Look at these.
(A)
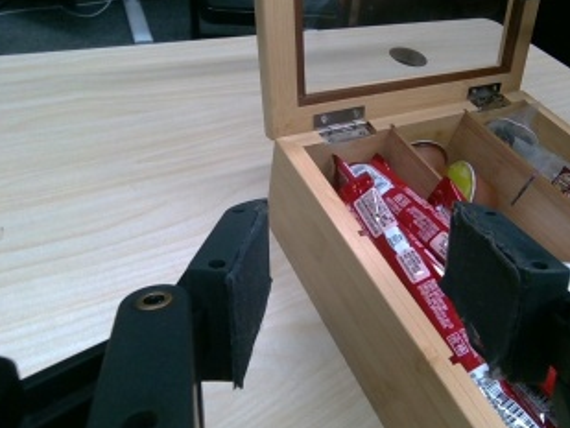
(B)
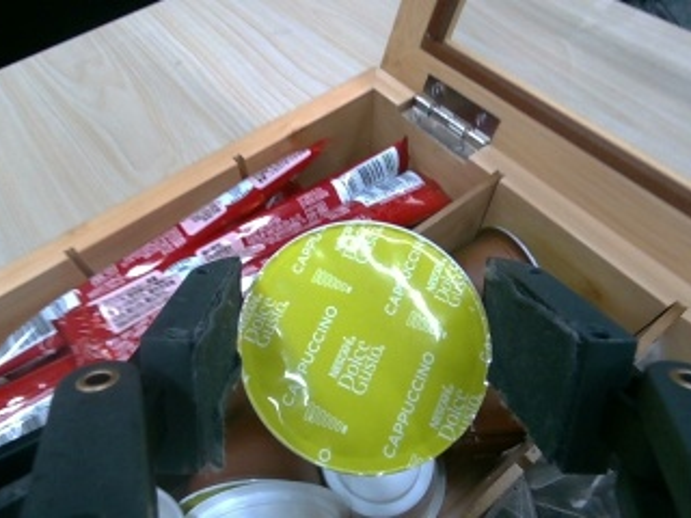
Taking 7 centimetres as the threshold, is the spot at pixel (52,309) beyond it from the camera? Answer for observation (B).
yes

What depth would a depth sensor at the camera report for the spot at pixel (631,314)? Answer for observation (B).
Maybe 16 centimetres.

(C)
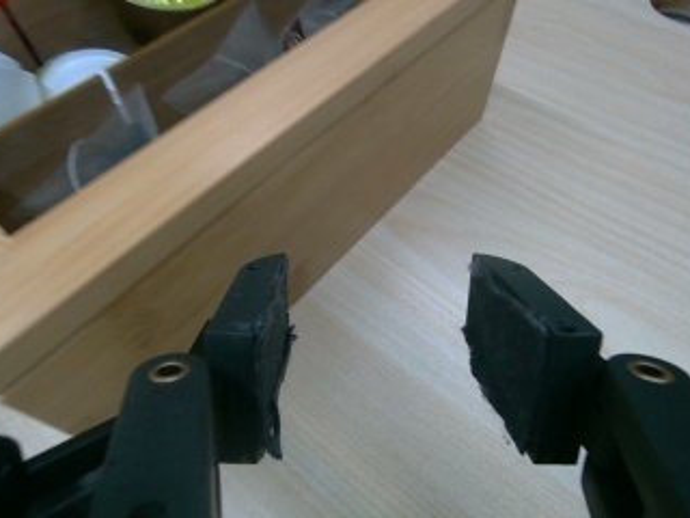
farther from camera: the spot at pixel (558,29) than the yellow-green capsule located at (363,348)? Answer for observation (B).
yes

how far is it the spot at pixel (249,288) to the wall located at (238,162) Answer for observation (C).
It's about 5 centimetres.

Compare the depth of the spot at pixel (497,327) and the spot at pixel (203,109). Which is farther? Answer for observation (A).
It would be the spot at pixel (203,109).

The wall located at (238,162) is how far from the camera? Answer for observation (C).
Its depth is about 12 centimetres.

